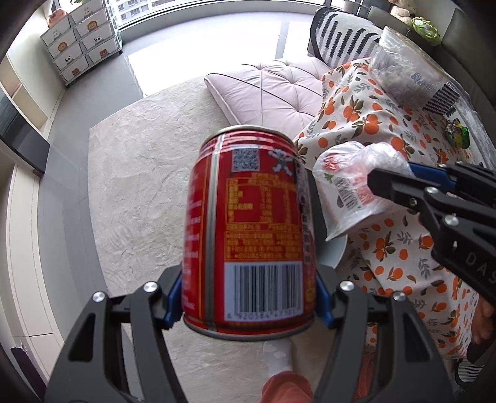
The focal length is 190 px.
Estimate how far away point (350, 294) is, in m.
0.066
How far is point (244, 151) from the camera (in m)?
0.075
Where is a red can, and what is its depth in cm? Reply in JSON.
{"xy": [248, 259], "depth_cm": 6.1}
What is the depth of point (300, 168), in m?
0.085
